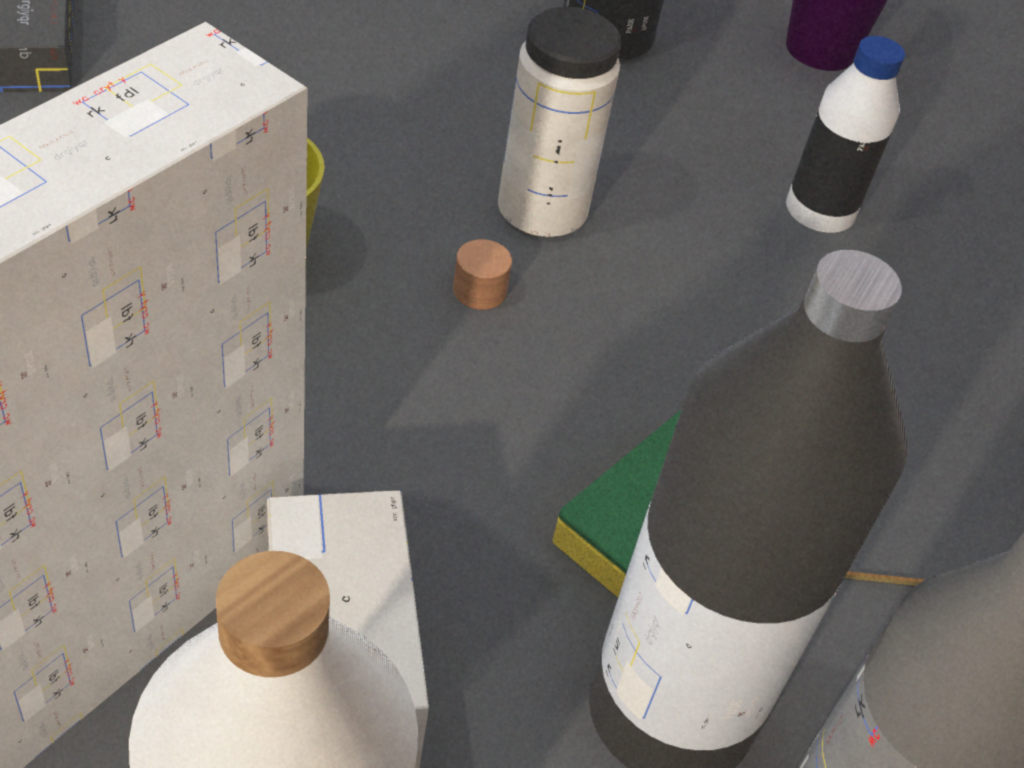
> Tell me the distance from the camera to the bottle at (753, 524). (in inches)
Maybe 20.3 inches.
> Need depth of the cylinder at (482, 274) from the camera. (in inches)
Estimated at 33.7 inches.
> How much distance separates the camera from pixel (726, 712)? (in inches)
The depth is 24.4 inches.
